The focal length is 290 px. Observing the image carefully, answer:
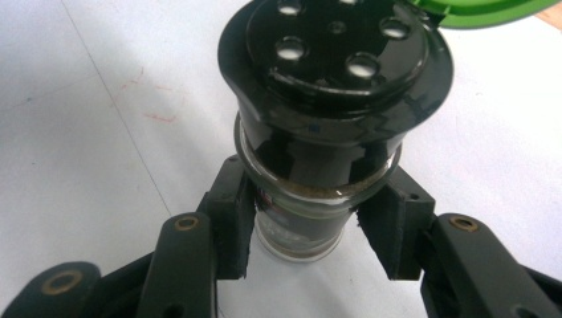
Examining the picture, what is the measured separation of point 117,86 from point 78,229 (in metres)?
0.092

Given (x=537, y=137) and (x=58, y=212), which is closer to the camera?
(x=58, y=212)

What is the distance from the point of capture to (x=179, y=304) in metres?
0.044

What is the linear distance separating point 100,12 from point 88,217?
0.167 m

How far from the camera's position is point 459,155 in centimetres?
15.9

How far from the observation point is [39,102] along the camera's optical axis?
174mm

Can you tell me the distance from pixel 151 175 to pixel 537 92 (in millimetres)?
238

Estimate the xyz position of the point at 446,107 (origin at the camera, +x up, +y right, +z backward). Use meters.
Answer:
(0.032, 0.102, -0.175)

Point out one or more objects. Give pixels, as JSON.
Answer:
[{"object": "glass spice jar", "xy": [312, 219]}]

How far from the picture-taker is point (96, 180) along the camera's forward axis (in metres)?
0.149

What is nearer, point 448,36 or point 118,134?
point 118,134

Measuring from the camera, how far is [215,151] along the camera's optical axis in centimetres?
15.9

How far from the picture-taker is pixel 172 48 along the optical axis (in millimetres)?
200

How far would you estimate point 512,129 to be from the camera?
0.548 feet

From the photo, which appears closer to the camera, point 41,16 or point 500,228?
point 500,228

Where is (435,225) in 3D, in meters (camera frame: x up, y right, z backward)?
(-0.016, 0.037, -0.068)

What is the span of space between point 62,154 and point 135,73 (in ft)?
0.218

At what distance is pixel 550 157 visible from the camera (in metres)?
0.158
